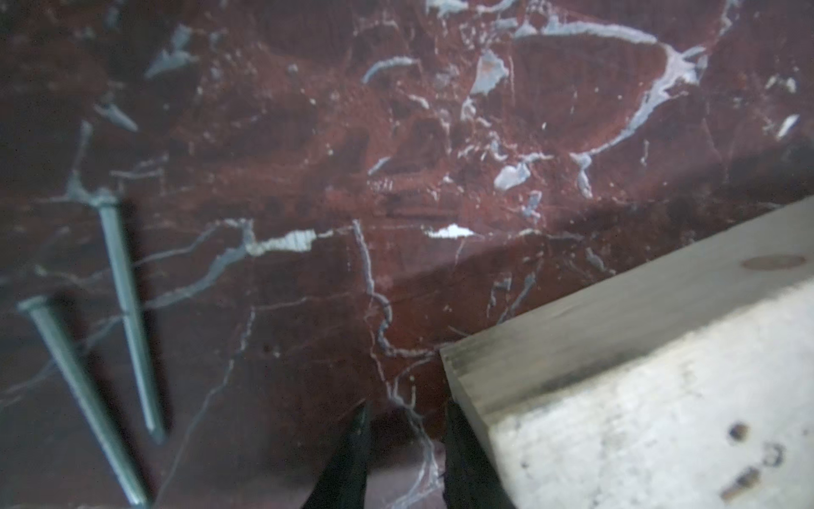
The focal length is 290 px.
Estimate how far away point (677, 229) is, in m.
0.110
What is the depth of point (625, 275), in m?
0.105
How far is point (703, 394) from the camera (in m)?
0.070
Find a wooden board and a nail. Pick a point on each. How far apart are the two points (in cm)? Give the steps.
Wooden board: at (603, 391), depth ≈ 6.5 cm
Nail: at (106, 204), depth ≈ 8.0 cm
Offset across the image ≈ 13.5 cm
Depth offset = 8.0 - 6.5 = 1.5 cm
Straight-line distance = √(offset across the image² + depth offset²) = √(13.5² + 1.5²) = 13.6 cm
